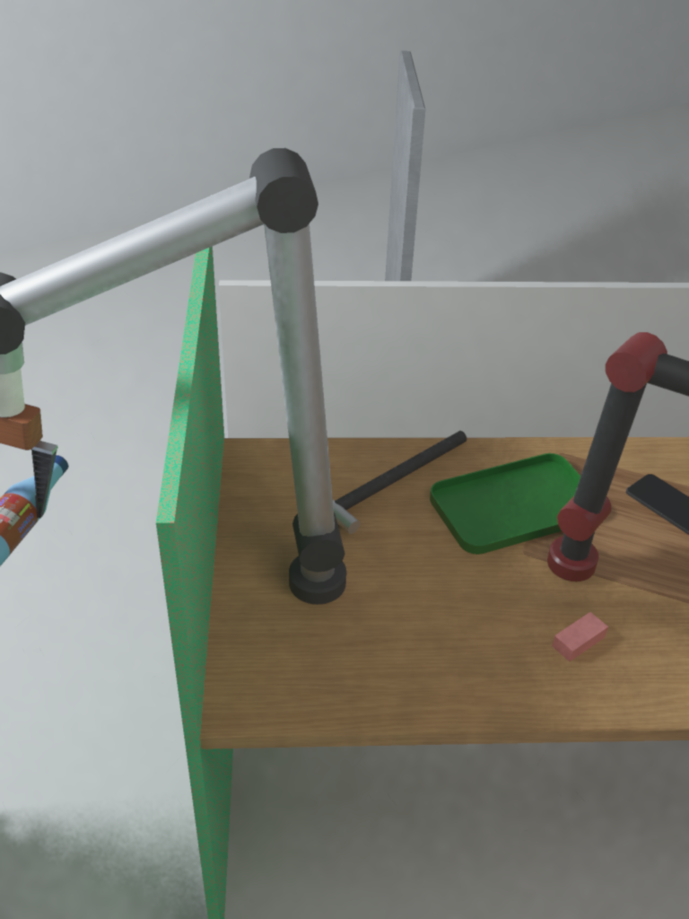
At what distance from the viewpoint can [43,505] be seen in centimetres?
136.0

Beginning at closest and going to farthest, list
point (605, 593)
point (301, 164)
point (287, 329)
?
1. point (301, 164)
2. point (287, 329)
3. point (605, 593)

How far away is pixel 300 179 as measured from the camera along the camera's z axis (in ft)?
3.609

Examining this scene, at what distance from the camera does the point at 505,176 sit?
4233 mm

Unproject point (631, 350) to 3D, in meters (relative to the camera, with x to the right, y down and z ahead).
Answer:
(0.383, -0.146, 1.332)

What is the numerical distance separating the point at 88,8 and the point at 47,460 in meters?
2.499

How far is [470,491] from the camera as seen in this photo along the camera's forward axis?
177.0 cm

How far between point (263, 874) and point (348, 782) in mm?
257

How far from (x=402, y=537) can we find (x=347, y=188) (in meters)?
2.726

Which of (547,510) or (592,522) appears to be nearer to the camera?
(592,522)

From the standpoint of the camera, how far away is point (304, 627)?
1.530 m

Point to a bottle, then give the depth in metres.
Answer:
[22,510], 1.352 metres

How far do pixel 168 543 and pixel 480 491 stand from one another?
792 mm

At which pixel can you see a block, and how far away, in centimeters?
(579, 636), 150.0 centimeters

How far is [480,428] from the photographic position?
2283 millimetres

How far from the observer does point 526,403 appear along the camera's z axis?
2240mm

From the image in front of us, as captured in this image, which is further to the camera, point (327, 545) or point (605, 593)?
point (605, 593)

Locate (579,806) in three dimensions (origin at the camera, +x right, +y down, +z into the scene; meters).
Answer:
(0.476, 0.704, 2.025)

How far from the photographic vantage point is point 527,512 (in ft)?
5.689
